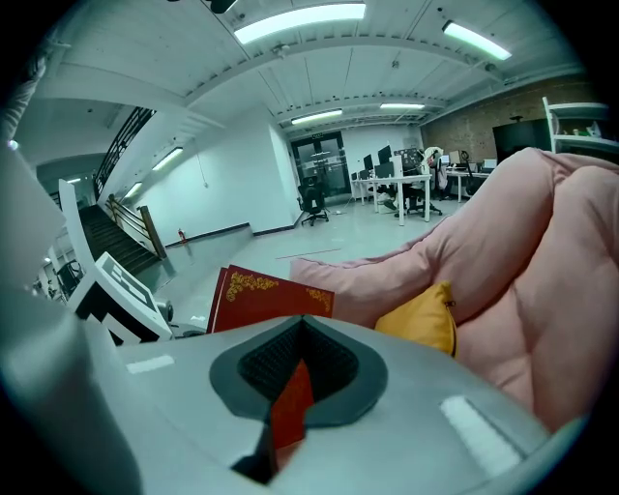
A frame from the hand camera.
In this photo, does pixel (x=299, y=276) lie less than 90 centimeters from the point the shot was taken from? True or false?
True
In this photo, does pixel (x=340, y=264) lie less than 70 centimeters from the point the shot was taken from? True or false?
True
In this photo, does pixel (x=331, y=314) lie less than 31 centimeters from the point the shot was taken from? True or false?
True
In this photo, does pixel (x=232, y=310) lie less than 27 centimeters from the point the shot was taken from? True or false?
True
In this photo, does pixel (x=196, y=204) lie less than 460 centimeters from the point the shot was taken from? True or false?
True
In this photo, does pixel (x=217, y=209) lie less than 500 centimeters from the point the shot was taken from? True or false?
True
